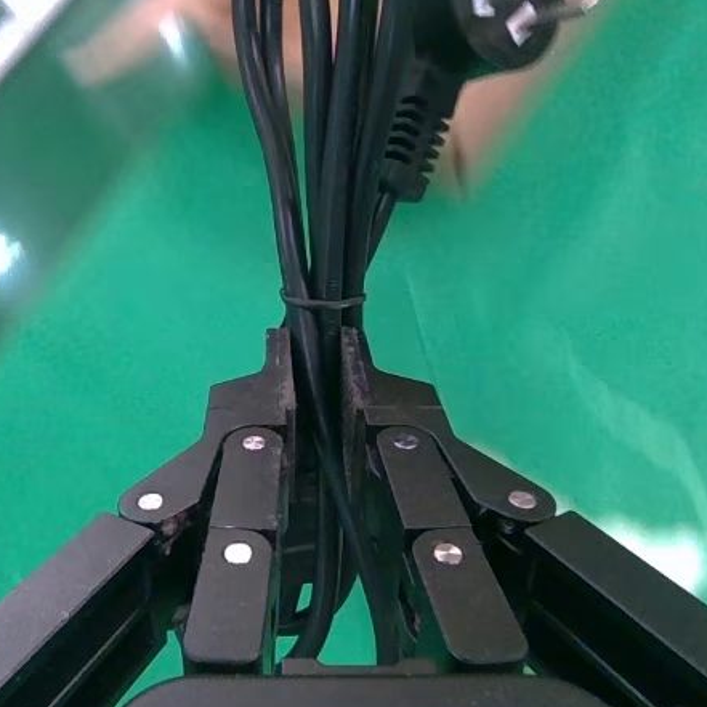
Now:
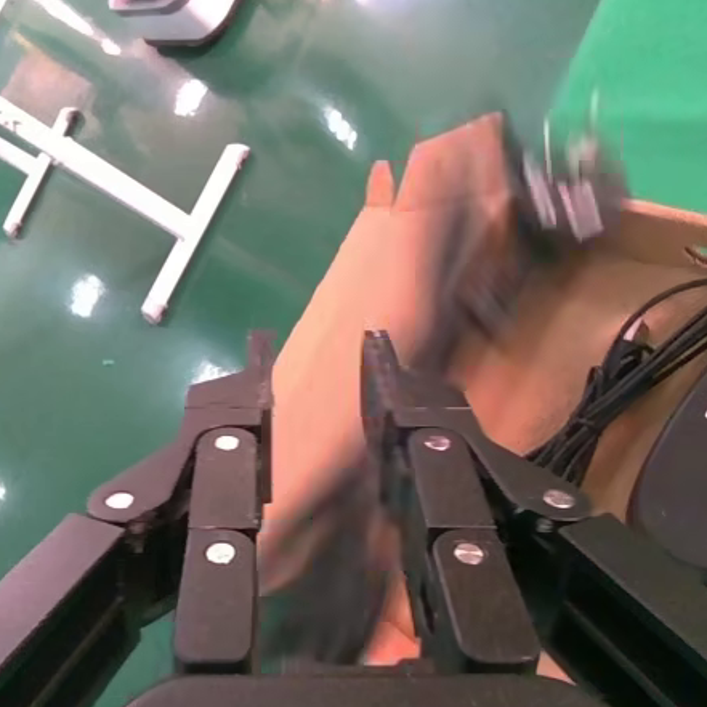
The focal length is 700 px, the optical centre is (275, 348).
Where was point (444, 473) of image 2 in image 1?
on the gripper
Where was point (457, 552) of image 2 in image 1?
on the gripper
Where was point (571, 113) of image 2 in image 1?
out of view
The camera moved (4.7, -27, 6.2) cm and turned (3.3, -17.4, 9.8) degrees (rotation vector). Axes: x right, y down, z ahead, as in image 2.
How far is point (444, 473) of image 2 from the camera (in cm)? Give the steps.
Same point in image 1: it moves with the camera, so can't triangulate
Estimated depth: about 11.1 cm
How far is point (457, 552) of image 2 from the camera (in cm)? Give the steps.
Same point in image 1: it moves with the camera, so can't triangulate
Estimated depth: about 9.4 cm
